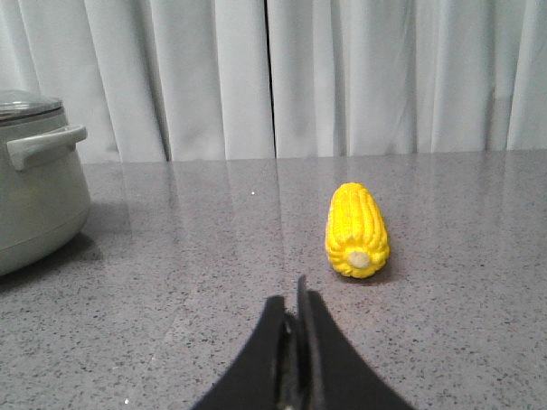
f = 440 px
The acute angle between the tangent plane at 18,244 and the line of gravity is 6 deg.
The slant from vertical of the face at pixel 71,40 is 0 deg.
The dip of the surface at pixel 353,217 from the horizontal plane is 3 deg.
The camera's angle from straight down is 71 deg.
